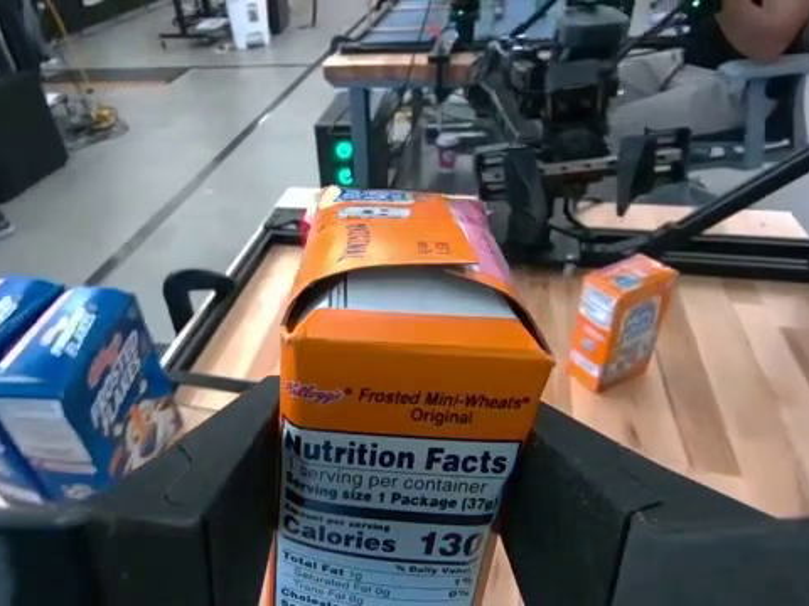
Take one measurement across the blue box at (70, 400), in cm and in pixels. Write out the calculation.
Actual size ≈ 7.8 cm
Edge pixels: (14, 439), (152, 345)
Apparent size = √((152 - 14)² + (439 - 345)²) = 167 px
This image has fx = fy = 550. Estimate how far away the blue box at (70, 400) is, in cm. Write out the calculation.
Depth = focal length × actual size / apparent size = 550 × 7.8 / 167 = 25.7 cm
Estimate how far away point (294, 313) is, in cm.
8.1
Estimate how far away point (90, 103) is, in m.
4.184
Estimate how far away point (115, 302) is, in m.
0.271
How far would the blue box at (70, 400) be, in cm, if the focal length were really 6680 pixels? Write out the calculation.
Depth = focal length × actual size / apparent size = 6680 × 7.8 / 167 = 312.0 cm
